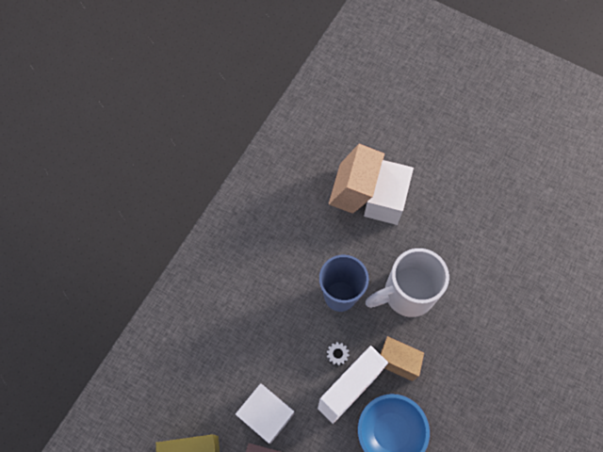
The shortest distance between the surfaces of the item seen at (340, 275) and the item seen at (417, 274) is 1.0cm.
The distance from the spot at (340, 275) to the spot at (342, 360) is 12.3cm.
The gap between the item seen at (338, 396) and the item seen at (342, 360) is 1.6cm.
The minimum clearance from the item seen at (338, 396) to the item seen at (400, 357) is 1.4cm.
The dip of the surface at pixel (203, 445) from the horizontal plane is 0°.
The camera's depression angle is 70°.
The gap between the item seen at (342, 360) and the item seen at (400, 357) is 4.1cm.
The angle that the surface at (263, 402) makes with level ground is 0°.
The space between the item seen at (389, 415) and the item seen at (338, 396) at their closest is 1.7cm.
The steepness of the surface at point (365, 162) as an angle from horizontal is 16°.
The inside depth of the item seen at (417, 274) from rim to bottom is 8.4cm.
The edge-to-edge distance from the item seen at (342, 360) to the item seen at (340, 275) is 4.8cm.
